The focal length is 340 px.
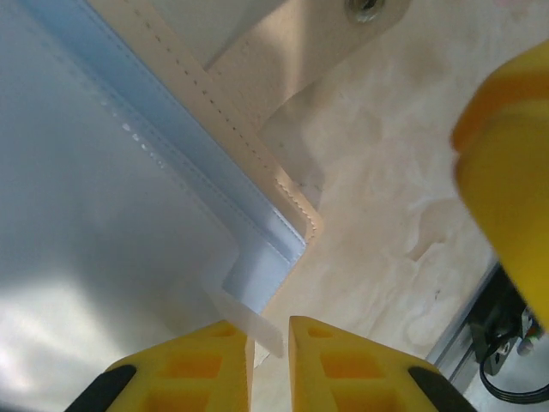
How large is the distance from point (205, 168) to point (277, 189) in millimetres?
25

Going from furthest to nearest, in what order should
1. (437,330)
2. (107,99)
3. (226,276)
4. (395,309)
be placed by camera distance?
1. (437,330)
2. (395,309)
3. (226,276)
4. (107,99)

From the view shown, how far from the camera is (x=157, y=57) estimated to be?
0.078 m

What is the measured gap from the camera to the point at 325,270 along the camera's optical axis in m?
0.129

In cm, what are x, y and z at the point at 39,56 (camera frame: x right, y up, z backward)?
(-4.5, 3.0, -6.5)

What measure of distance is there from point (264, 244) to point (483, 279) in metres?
0.190

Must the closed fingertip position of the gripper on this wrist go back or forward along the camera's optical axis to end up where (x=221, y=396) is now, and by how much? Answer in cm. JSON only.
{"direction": "back", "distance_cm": 3.8}

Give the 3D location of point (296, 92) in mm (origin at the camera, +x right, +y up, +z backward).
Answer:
(9, 36, -105)

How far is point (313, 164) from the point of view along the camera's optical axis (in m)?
0.115

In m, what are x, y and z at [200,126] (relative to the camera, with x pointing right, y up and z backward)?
(-0.017, 0.021, -0.086)

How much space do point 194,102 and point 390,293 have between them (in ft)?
0.410

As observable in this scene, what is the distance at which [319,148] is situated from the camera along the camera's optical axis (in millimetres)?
116

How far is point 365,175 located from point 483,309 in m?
0.158

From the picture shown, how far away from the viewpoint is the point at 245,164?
0.095 metres

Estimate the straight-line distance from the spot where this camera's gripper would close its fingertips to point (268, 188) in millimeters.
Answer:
41

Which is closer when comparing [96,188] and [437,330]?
[96,188]

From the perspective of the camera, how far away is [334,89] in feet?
0.376

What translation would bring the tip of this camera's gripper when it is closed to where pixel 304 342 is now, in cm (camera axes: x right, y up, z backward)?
(0.7, 0.5, 2.0)

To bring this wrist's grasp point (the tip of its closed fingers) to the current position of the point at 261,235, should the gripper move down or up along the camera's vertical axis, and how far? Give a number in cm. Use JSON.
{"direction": "up", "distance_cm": 2.6}

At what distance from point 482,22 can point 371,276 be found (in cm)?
13.4

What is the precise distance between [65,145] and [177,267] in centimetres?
3.9

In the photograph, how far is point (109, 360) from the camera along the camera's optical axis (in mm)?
83

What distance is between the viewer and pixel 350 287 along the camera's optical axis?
0.139 metres

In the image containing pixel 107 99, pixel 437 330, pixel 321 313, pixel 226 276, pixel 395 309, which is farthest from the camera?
pixel 437 330

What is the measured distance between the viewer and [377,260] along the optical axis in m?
0.147

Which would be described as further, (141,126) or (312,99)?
(312,99)
